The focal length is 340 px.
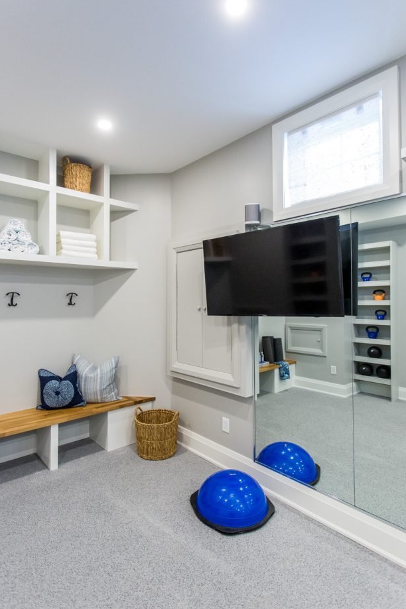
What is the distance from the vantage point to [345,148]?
211cm

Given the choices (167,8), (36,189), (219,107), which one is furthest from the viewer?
(36,189)

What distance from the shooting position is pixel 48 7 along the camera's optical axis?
146cm

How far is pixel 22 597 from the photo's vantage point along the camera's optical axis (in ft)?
5.24

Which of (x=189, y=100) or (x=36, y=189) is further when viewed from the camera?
(x=36, y=189)

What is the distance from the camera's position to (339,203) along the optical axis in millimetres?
2099

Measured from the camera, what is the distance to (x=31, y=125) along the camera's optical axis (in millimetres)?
2439

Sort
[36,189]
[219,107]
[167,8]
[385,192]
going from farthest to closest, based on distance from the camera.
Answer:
1. [36,189]
2. [219,107]
3. [385,192]
4. [167,8]

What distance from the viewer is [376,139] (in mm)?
1962

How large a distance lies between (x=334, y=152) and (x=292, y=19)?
32.6 inches

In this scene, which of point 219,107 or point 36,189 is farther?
point 36,189

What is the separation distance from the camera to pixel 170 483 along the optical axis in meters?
2.58

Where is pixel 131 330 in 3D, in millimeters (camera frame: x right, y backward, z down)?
(-722, -3397, 262)

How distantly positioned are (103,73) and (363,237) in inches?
69.3

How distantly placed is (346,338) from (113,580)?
1.81 metres

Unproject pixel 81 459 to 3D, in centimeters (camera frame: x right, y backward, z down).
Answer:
(-107, -298, 136)

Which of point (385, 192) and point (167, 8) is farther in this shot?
point (385, 192)

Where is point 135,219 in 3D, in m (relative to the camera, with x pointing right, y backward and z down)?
(-0.68, -3.37, -0.86)

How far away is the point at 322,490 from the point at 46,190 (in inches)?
120

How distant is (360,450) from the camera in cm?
203

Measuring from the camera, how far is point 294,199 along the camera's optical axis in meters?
2.38

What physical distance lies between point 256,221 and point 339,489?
6.07 feet

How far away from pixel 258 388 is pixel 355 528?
1006 mm
